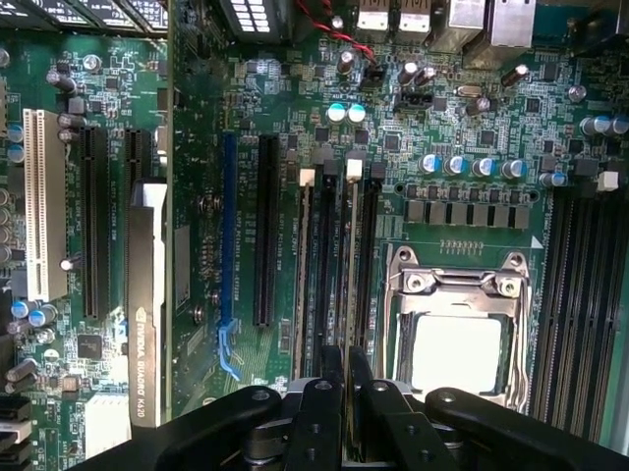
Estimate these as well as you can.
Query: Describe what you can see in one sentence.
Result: A black robot gripper reaches over a green computer motherboard fitted with a processor, memory slots and an Nvidia Quadro K420 graphics card.
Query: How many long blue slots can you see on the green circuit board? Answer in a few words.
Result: One blue slot
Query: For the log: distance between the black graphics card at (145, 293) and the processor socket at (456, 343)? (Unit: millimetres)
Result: ~144 millimetres
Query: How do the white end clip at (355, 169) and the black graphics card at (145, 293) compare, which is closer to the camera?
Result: the black graphics card
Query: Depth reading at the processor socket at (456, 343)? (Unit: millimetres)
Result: ~189 millimetres
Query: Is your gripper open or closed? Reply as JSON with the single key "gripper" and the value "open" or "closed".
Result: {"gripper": "closed"}
